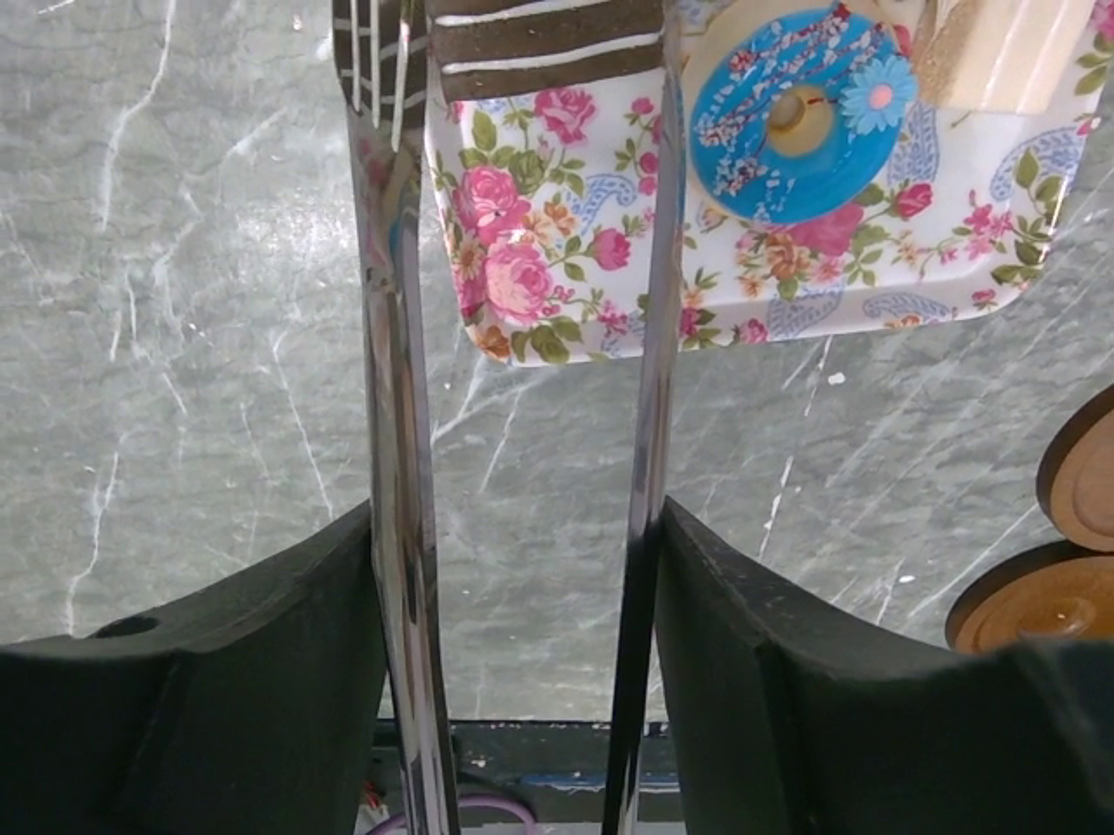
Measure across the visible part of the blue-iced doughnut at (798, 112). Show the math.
Real size ≈ 6.0 cm
Edge pixels: (688, 112), (904, 112)
Apparent size = 904 - 688 = 216 px
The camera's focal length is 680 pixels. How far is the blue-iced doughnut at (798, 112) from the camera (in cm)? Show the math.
Distance = focal length * real size / apparent size = 680 * 6.0 / 216 = 18.9 cm
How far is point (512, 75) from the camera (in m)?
0.198
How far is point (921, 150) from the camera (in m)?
0.234
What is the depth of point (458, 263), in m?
0.238
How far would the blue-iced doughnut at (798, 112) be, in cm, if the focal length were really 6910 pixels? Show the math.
Distance = focal length * real size / apparent size = 6910 * 6.0 / 216 = 191.9 cm
